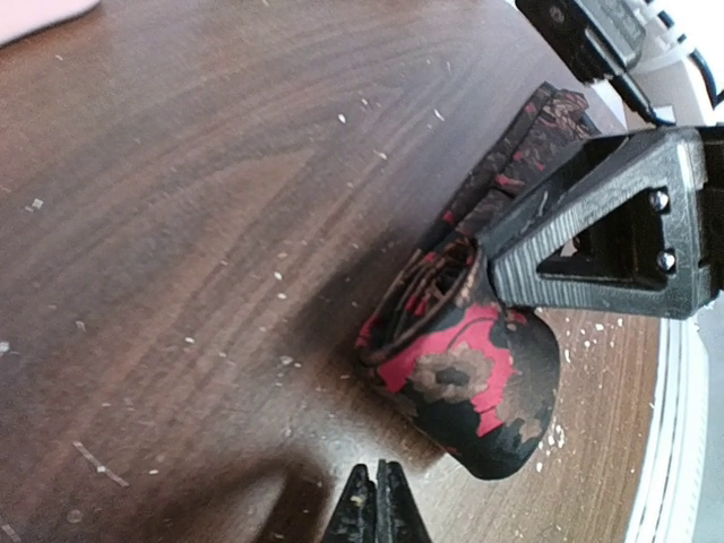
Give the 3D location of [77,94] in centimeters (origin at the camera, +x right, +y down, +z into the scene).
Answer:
(-11.6, -7.4, 10.6)

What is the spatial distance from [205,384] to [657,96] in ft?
0.624

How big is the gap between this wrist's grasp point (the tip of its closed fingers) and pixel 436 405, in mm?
26

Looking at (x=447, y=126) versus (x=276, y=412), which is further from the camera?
(x=447, y=126)

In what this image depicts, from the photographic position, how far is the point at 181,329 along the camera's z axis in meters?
0.101

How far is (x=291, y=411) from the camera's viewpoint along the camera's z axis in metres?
0.108

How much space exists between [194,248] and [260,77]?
9.1cm

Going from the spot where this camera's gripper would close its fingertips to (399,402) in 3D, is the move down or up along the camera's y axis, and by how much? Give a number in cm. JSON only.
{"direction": "up", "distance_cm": 1.8}

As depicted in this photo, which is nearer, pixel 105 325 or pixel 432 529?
pixel 105 325

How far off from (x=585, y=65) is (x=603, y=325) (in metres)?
0.159

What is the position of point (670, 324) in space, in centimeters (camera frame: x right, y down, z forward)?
(27.2, 3.8, 27.4)

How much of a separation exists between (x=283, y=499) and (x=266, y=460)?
1.3cm

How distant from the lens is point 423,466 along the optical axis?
121 millimetres

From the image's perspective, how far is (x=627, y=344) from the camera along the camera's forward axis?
218mm

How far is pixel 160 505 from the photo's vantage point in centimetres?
8.0

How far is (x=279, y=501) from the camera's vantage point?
0.096 metres

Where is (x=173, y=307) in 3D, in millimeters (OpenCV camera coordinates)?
(-59, 7, 103)

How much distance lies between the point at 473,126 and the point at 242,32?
0.470ft

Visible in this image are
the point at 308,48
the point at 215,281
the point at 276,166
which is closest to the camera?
the point at 215,281

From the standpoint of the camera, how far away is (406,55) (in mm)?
213

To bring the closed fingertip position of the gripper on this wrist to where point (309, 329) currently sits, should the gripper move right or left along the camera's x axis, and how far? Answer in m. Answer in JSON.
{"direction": "left", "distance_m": 0.021}

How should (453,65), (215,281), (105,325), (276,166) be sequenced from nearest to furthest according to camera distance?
(105,325) < (215,281) < (276,166) < (453,65)

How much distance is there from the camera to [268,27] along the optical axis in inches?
6.54

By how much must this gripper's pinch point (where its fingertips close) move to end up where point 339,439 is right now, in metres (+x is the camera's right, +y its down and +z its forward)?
(-0.011, -0.003, 0.018)

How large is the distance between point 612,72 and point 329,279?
12.7 centimetres

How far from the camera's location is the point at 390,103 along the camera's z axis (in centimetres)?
18.4

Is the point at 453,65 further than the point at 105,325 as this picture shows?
Yes
